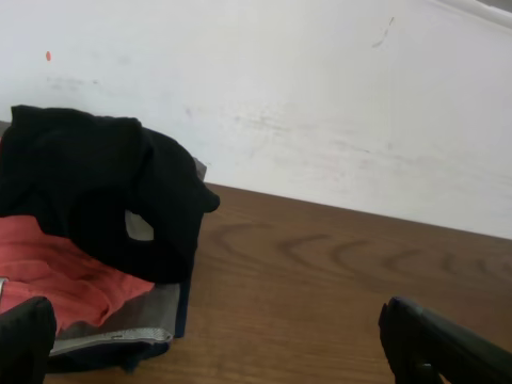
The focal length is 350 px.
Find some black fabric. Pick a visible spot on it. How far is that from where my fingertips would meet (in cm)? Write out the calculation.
Where the fingertips would meet: at (216, 314), depth: about 9.5 cm
Black fabric: at (88, 166), depth: about 26.8 cm
Forward = object depth - fingertip depth = 26.8 - 9.5 = 17.3 cm
Right of the fingertips: about -10.2 cm
Down from the fingertips: about -5.3 cm
Total distance = sqrt(forward^2 + right^2 + down^2) = sqrt(17.3^2 + (-10.2)^2 + (-5.3)^2) = 20.8 cm
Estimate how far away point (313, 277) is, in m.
0.530
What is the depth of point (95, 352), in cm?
33.7
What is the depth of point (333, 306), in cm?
51.0
